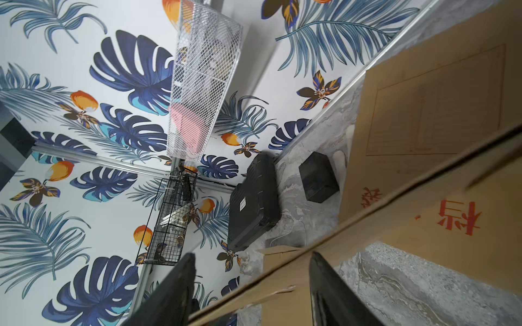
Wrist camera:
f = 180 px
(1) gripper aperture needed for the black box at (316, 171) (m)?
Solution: about 0.080 m
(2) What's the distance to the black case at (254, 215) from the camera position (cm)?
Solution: about 65.1 cm
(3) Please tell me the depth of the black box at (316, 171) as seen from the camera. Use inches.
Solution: about 17.9 in
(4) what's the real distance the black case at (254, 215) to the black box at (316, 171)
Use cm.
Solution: about 29.4 cm
